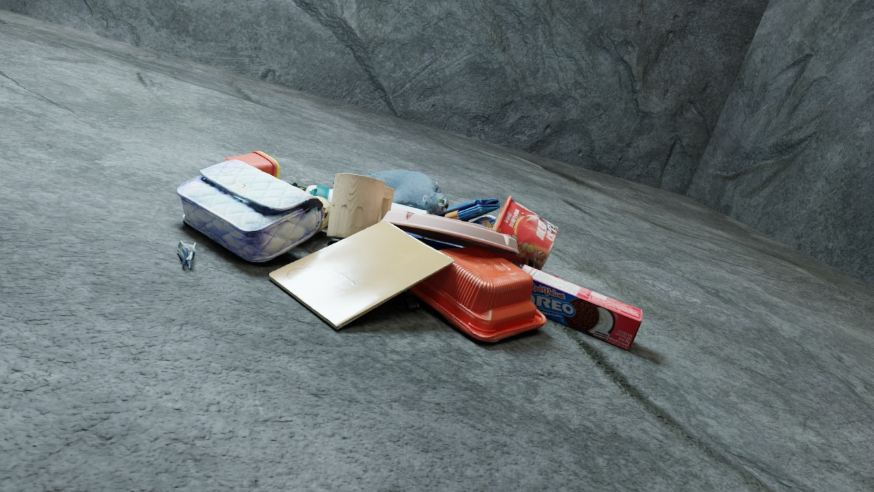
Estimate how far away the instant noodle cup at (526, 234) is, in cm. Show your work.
Edges: (497, 216), (550, 252)
Physical span across the line of sight ≈ 11.7 cm
Span in pixels = √((550 − 497)² + (252 − 216)²) = 64 px
Focal length ≈ 630 px
Distance = focal length × physical span / span in pixels = 630 × 11.7 / 64 = 115.2 cm
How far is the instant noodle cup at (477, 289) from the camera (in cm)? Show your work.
Edges: (438, 250), (540, 327)
Physical span across the line of sight ≈ 18.7 cm
Span in pixels = √((540 − 438)² + (327 − 250)²) = 128 px
Distance = focal length × physical span / span in pixels = 630 × 18.7 / 128 = 92.0 cm
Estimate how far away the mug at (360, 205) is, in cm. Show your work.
Edges: (330, 205), (391, 205)
Physical span across the line of sight ≈ 10.1 cm
Span in pixels = 391 − 330 = 61 px
Distance = focal length × physical span / span in pixels = 630 × 10.1 / 61 = 104.3 cm
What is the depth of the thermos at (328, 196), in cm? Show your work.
Edges: (304, 187), (424, 213)
Physical span across the line of sight ≈ 22.1 cm
Span in pixels = √((424 − 304)² + (213 − 187)²) = 123 px
Distance = focal length × physical span / span in pixels = 630 × 22.1 / 123 = 113.2 cm
